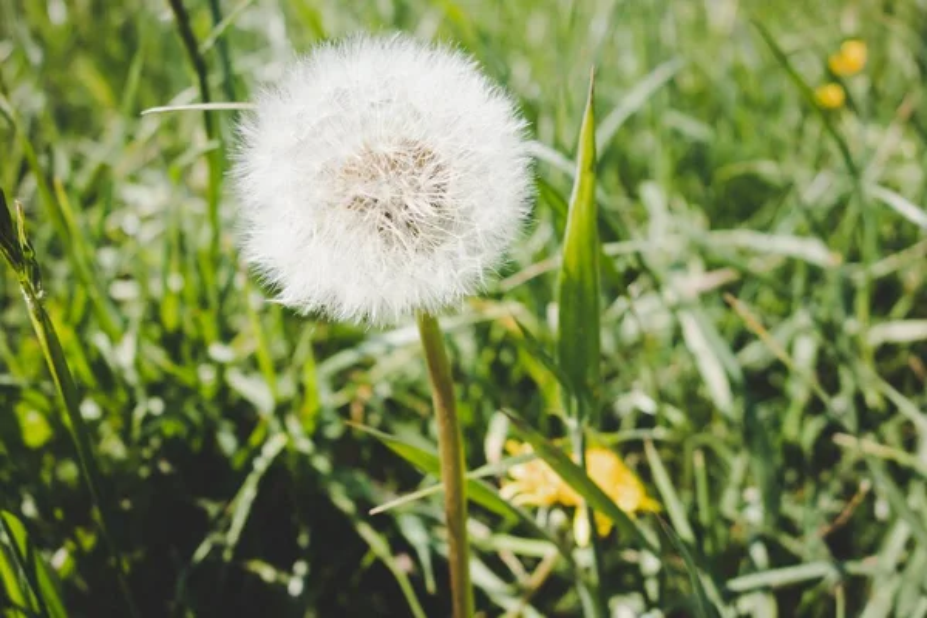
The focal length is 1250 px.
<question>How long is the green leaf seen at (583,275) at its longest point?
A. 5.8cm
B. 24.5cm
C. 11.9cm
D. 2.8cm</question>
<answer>A</answer>
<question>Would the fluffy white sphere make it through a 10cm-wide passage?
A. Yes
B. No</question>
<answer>A</answer>
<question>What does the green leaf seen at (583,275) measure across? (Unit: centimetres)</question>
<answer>0.6cm.</answer>
